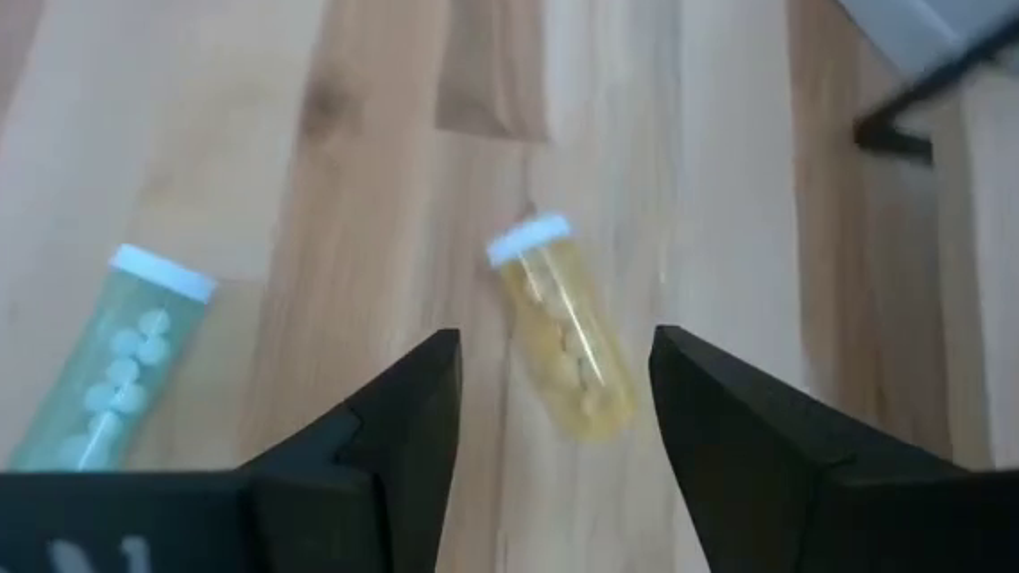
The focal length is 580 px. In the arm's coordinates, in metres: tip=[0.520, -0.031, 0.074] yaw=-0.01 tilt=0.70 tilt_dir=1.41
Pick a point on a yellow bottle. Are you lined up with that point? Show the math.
Yellow bottle: at (561, 339)
Spot straight below the gripper: (503, 391)
Error right in the image ~ 0.018 m
Error up in the image ~ 0.016 m
Image right, in the arm's axes = (cos(yaw), sin(yaw)) = (cos(-0.01), sin(-0.01)) = (1.000, -0.010)
Image up, in the arm's axes = (-sin(yaw), cos(yaw)) = (0.010, 1.000)
Move = error right * image right + error up * image up = 0.018 * (1.000, -0.010) + 0.016 * (0.010, 1.000) = (0.018, 0.016) m
New position = tip + move = (0.520, -0.031) + (0.018, 0.016) = (0.538, -0.015) m
Length of the move = sqrt(0.018**2 + 0.016**2) = 0.024 m
Lined up (within 0.02 m)? 0.024 >= 0.02, so no
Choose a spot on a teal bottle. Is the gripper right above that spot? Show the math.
Teal bottle: at (111, 355)
Spot straight below the gripper: (503, 391)
Error right in the image ~ -0.108 m
Error up in the image ~ 0.007 m
Image right, in the arm's axes = (cos(yaw), sin(yaw)) = (cos(-0.01), sin(-0.01)) = (1.000, -0.010)
Image up, in the arm's axes = (-sin(yaw), cos(yaw)) = (0.010, 1.000)
Move = error right * image right + error up * image up = -0.108 * (1.000, -0.010) + 0.007 * (0.010, 1.000) = (-0.108, 0.008) m
New position = tip + move = (0.520, -0.031) + (-0.108, 0.008) = (0.412, -0.023) m
Length of the move = sqrt((-0.108)**2 + 0.008**2) = 0.108 m
Lined up (within 0.02 m)? 0.108 >= 0.02, so no
